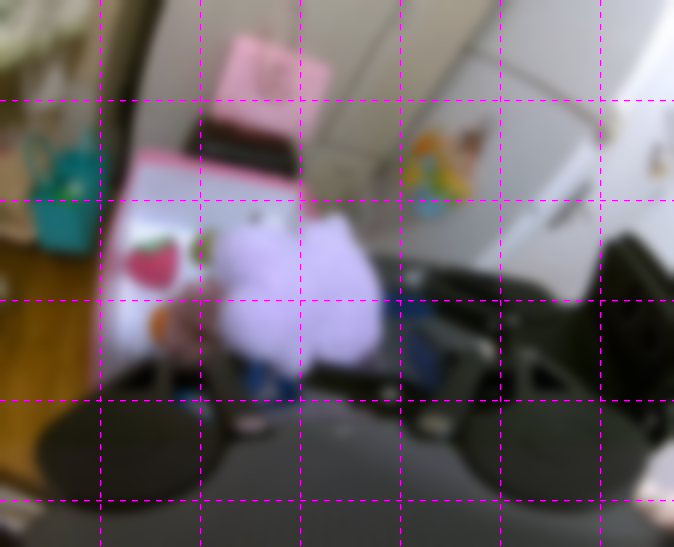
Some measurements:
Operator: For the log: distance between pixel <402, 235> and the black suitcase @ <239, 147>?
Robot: My estimate is 0.727 meters.
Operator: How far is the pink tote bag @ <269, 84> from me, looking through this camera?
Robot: Close to 0.791 meters.
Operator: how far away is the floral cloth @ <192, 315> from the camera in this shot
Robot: About 0.239 meters from the camera.
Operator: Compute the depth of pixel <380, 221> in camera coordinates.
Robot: Pixel <380, 221> sits about 1.396 meters away.
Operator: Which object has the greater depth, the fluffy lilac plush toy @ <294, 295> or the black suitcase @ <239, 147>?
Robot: The black suitcase, it's more distant.
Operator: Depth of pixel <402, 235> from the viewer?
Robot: About 1.266 meters.
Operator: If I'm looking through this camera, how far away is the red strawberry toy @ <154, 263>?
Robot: Looks like 0.277 meters.
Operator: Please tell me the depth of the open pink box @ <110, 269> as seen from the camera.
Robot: 0.191 meters.
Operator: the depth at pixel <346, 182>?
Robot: About 1.392 meters.
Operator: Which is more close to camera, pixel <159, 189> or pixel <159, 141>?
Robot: Pixel <159, 189>, it seems.
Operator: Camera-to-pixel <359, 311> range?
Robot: Depth: 0.145 meters.
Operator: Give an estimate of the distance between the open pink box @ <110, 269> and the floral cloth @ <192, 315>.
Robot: I get 0.080 meters.
